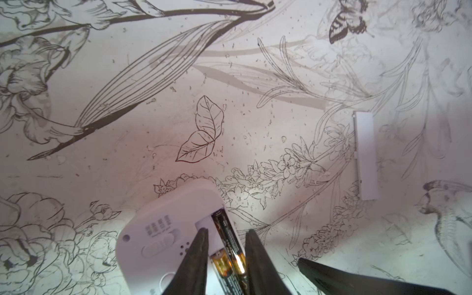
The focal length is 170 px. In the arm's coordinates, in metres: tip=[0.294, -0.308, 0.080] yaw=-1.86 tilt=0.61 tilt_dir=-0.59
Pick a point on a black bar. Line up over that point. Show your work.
Black bar: at (358, 279)
Going straight down, the gripper lands at: (221, 223)
Offset right in the image ≈ 0.085 m
Offset up in the image ≈ -0.030 m
Image right, in the arm's axes = (cos(yaw), sin(yaw)) = (cos(-1.86), sin(-1.86)) = (-0.285, -0.958)
Image up, in the arm's axes = (-sin(yaw), cos(yaw)) = (0.958, -0.285)
Move = offset right × image right + offset up × image up = 0.085 × (-0.285, -0.958) + (-0.030) × (0.958, -0.285) = (-0.053, -0.073) m
New position = tip + move = (0.294, -0.308) + (-0.053, -0.073) = (0.241, -0.381) m
Distance to move = √((-0.053)² + (-0.073)²) = 0.090 m
Lined up before the move (within 0.02 m)? 0.090 ≥ 0.02, so no
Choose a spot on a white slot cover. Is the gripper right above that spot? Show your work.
White slot cover: at (365, 155)
Going straight down, the gripper lands at: (221, 223)
Offset right in the image ≈ 0.177 m
Offset up in the image ≈ 0.049 m
Image right, in the arm's axes = (cos(yaw), sin(yaw)) = (cos(-1.86), sin(-1.86)) = (-0.285, -0.958)
Image up, in the arm's axes = (-sin(yaw), cos(yaw)) = (0.958, -0.285)
Move = offset right × image right + offset up × image up = 0.177 × (-0.285, -0.958) + 0.049 × (0.958, -0.285) = (-0.004, -0.184) m
New position = tip + move = (0.294, -0.308) + (-0.004, -0.184) = (0.290, -0.492) m
Distance to move = √((-0.004)² + (-0.184)²) = 0.184 m
Lined up (within 0.02 m)? 0.184 ≥ 0.02, so no
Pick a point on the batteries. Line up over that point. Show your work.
Batteries: at (226, 239)
Going straight down, the gripper lands at: (221, 223)
Offset right in the image ≈ 0.004 m
Offset up in the image ≈ -0.010 m
Image right, in the arm's axes = (cos(yaw), sin(yaw)) = (cos(-1.86), sin(-1.86)) = (-0.285, -0.958)
Image up, in the arm's axes = (-sin(yaw), cos(yaw)) = (0.958, -0.285)
Move = offset right × image right + offset up × image up = 0.004 × (-0.285, -0.958) + (-0.010) × (0.958, -0.285) = (-0.011, -0.001) m
New position = tip + move = (0.294, -0.308) + (-0.011, -0.001) = (0.283, -0.309) m
Distance to move = √((-0.011)² + (-0.001)²) = 0.011 m
Lined up before the move (within 0.02 m)? 0.011 < 0.02, so yes
